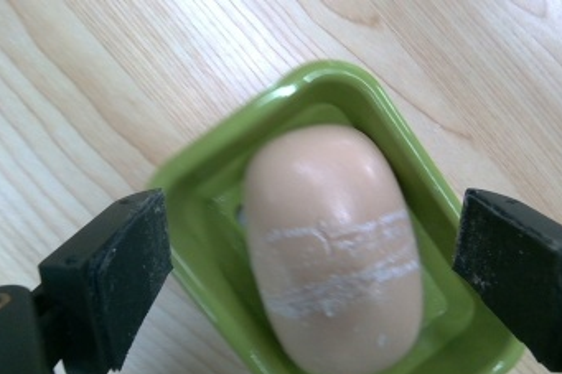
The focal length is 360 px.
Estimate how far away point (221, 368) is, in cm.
15.3
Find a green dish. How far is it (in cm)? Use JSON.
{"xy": [467, 350], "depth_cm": 14.3}
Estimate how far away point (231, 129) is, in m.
0.119
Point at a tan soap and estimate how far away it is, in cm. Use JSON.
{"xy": [330, 236], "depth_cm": 9.7}
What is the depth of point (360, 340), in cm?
10.3
